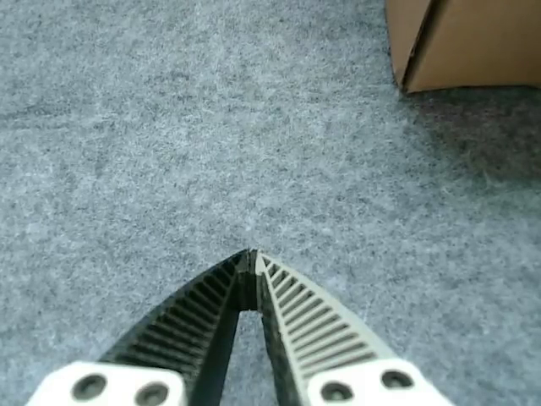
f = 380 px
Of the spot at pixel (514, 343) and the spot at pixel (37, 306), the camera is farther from the spot at pixel (37, 306).
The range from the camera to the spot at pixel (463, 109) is 14.4 cm.
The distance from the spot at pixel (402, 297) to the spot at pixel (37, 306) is 13.5 cm.
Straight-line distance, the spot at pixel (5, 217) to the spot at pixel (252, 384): 11.9 cm.
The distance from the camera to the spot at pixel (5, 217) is 15.6 cm.
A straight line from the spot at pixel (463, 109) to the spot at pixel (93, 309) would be 15.7 cm long.
